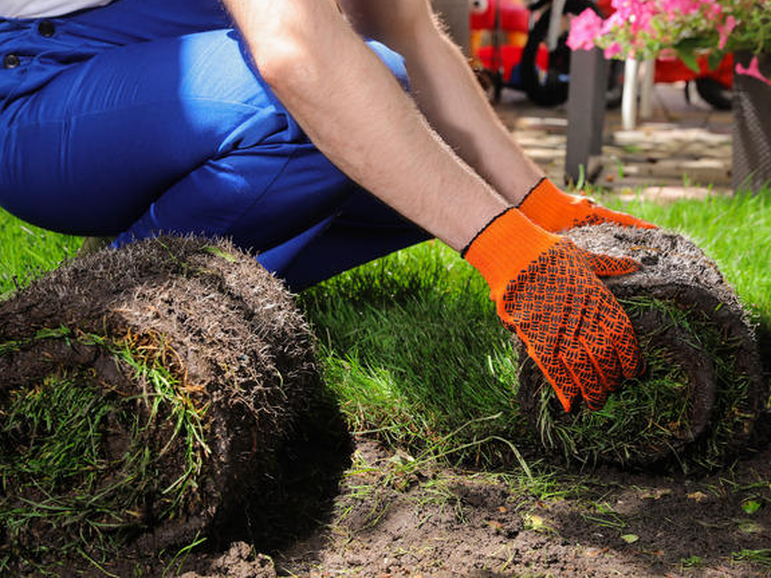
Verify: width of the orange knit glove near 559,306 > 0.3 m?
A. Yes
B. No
B.
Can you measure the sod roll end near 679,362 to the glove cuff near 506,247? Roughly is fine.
0.2 m.
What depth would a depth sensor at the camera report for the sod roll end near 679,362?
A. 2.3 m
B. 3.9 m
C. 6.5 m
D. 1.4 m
D.
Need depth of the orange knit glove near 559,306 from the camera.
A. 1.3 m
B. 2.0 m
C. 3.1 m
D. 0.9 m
A.
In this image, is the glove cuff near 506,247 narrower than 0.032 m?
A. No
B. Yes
A.
